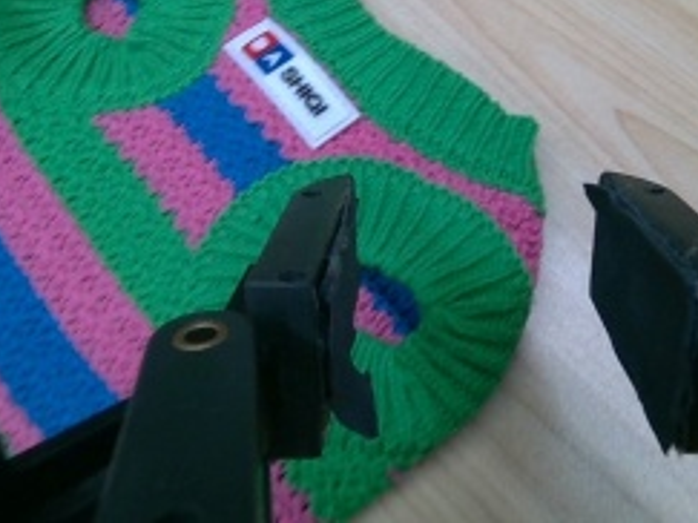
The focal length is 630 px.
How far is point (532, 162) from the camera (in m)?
0.145
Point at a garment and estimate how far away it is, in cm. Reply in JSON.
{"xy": [64, 156], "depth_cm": 14.3}
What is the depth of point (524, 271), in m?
0.131
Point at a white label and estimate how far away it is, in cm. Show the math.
Position in the image: (291, 79)
Edge pixels: (271, 98), (314, 60)
Span in pixels = sqrt((314 - 271)^2 + (98 - 60)^2) = 57 px
Real span: about 1.4 cm
Depth = focal length * real span / span in pixels = 630 * 1.4 / 57 = 15.5 cm
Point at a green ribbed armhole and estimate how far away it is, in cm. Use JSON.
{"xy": [435, 113], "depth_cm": 15.0}
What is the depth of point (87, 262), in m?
0.133
